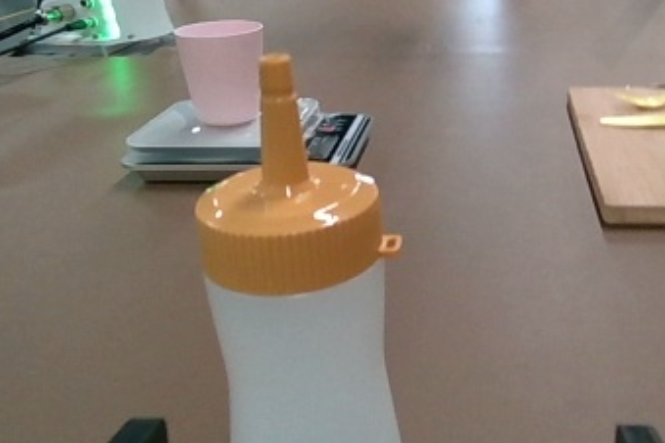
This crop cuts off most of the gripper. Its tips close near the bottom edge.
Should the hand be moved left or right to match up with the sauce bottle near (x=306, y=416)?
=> Left
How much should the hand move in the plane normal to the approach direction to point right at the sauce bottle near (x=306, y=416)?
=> Left 30 millimetres, down 22 millimetres
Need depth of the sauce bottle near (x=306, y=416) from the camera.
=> 222 millimetres
